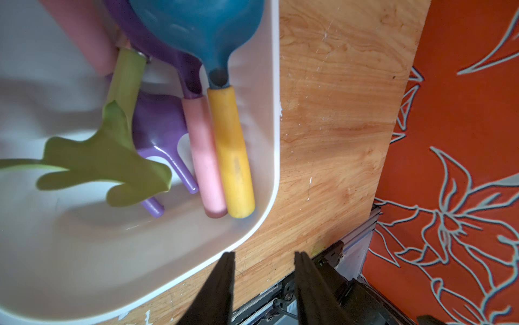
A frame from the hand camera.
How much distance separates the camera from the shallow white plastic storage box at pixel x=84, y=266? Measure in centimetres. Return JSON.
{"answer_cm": 12.3}
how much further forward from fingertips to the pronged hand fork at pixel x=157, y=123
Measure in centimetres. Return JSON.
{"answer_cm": 5.7}
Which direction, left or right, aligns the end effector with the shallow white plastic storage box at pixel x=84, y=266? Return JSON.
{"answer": "left"}
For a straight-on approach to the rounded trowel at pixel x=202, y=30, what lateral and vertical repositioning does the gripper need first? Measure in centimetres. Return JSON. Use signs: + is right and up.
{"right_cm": -3.2, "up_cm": 10.0}
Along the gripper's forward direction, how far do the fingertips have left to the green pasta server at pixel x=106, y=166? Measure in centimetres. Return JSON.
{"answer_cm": 2.3}
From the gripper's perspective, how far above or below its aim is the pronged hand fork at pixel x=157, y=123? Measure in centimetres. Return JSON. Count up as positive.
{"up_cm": 5.1}
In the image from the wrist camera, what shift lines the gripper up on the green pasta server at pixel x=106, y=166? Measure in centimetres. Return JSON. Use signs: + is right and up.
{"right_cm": -8.4, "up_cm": 4.0}
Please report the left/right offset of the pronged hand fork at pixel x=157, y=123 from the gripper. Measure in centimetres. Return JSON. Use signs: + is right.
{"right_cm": -7.1}
